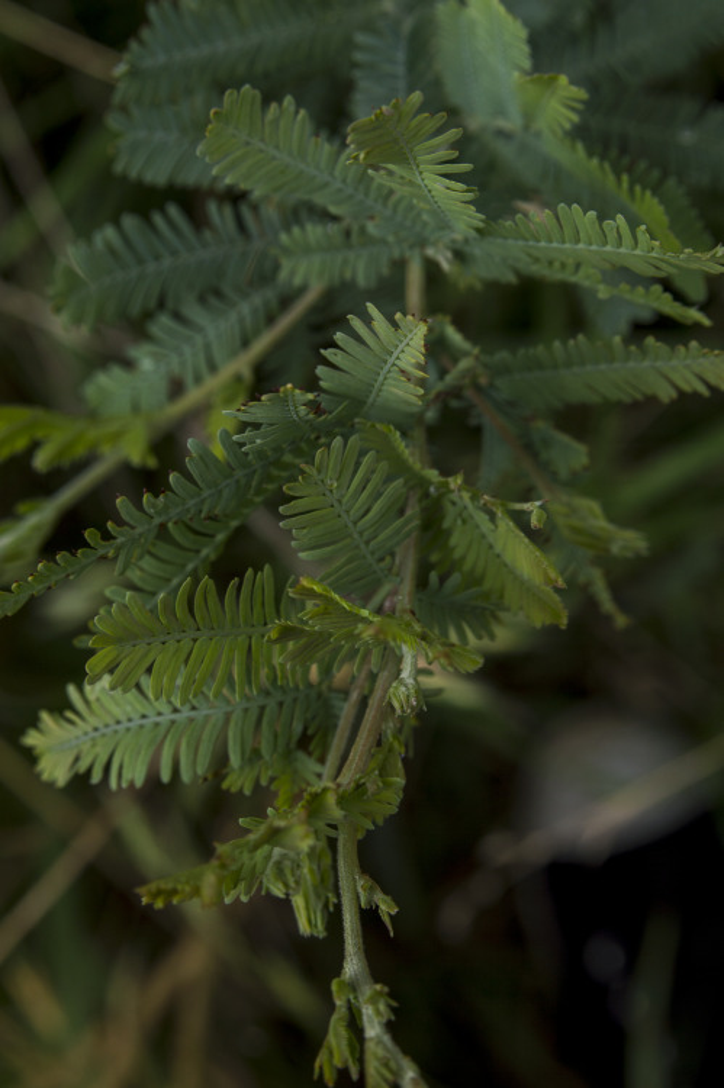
The green leaflet seen at (169, 731) — real length? I need it in m. 0.025
What's the actual width across the green leaflet seen at (169, 731)? I need it in m. 0.008
